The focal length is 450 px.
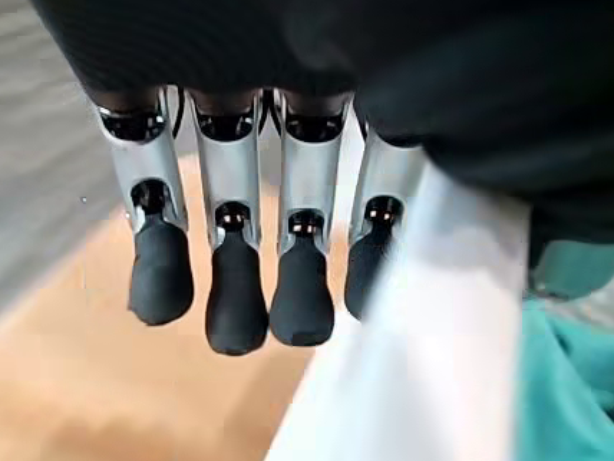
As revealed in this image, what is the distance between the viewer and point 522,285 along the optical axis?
0.073 metres

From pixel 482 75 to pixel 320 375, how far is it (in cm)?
9.8

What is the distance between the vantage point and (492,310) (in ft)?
0.220

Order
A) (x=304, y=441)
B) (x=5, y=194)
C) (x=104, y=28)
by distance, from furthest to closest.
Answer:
(x=5, y=194)
(x=304, y=441)
(x=104, y=28)

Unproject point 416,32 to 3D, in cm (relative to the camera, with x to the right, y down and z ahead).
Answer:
(1.4, -2.5, 6.2)

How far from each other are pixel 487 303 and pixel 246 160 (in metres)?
0.086

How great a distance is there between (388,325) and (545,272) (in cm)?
4.1

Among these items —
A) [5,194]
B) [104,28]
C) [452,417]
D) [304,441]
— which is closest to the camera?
[452,417]

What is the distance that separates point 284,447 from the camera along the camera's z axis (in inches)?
4.86

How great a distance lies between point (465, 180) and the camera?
0.232 feet

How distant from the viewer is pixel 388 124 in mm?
70

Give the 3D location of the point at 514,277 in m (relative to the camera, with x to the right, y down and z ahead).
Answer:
(0.032, 0.008, 0.072)

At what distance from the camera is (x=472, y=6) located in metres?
0.059

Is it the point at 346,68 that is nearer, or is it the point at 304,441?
the point at 346,68

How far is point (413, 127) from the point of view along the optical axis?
0.068 meters

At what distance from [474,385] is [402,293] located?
0.015 m

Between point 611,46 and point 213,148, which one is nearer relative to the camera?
point 611,46

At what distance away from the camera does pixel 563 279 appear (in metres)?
0.089

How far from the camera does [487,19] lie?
0.060 meters

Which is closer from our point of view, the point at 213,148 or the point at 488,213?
the point at 488,213

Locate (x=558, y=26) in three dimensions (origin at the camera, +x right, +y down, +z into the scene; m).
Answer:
(0.029, -0.023, 0.057)

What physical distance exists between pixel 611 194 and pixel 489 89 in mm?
23
